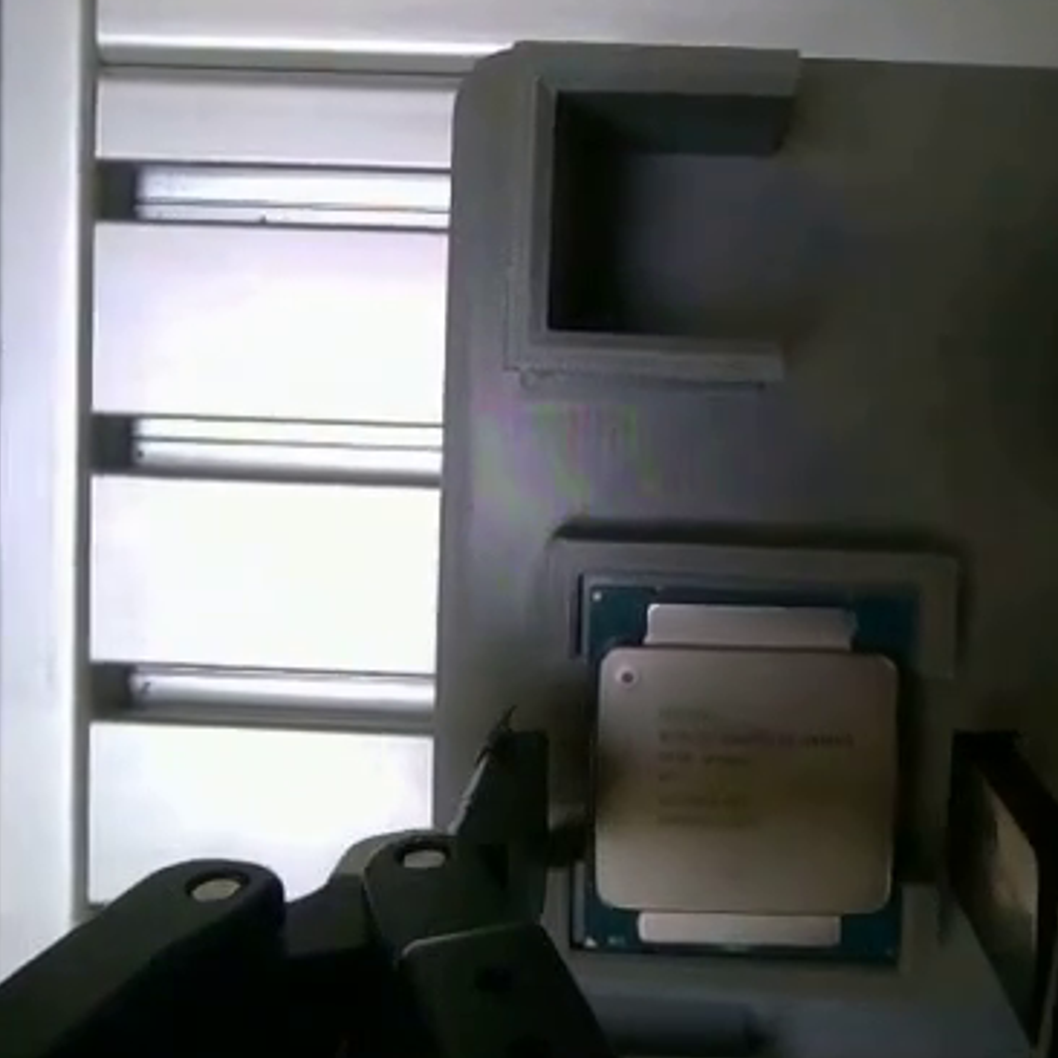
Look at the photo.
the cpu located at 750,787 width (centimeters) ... 4.3
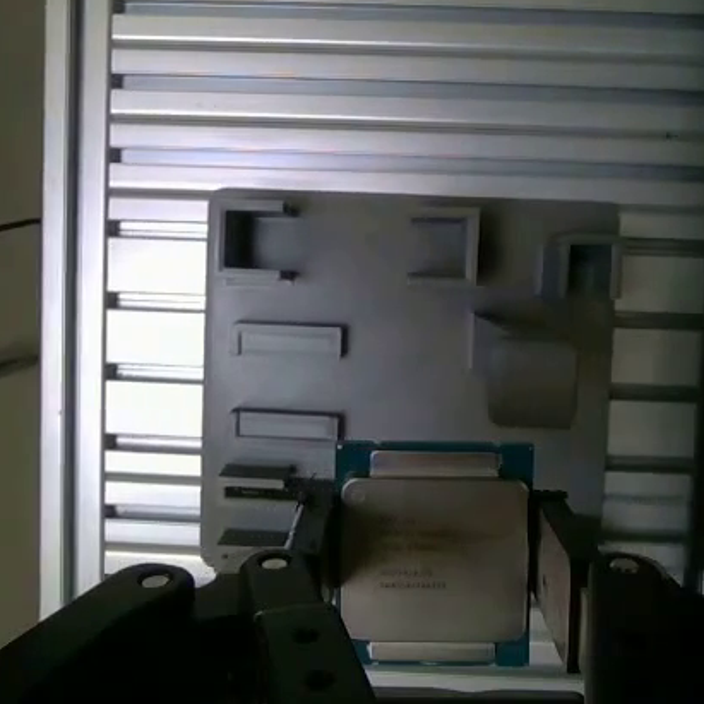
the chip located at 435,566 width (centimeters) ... 4.3
